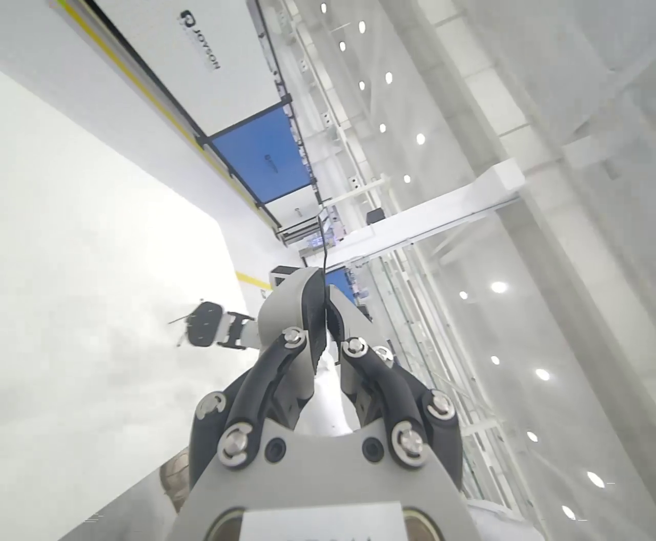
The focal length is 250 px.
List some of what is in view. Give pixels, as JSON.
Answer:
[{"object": "zip tie", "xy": [324, 247]}]

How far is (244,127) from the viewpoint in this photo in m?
2.332

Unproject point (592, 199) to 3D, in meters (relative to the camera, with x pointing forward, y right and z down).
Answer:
(3.068, 3.653, -1.203)

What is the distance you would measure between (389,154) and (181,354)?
665.7cm

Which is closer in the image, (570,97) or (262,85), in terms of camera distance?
(262,85)

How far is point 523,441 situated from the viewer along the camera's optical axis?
4286mm

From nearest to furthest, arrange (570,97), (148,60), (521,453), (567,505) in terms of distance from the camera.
(148,60) < (570,97) < (567,505) < (521,453)

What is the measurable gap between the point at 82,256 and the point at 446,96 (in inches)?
231.99

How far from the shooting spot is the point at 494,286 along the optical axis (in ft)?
14.786

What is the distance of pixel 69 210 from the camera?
331 millimetres

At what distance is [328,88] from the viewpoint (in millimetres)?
6018

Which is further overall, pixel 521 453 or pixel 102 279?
pixel 521 453

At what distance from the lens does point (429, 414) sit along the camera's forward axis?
7.1 cm

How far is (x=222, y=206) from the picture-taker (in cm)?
231.4

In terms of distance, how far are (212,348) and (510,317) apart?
5340mm

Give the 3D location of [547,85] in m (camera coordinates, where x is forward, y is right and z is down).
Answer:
(3.182, 3.168, -2.890)

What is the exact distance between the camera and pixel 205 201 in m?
2.020

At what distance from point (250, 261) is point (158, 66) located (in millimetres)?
1664
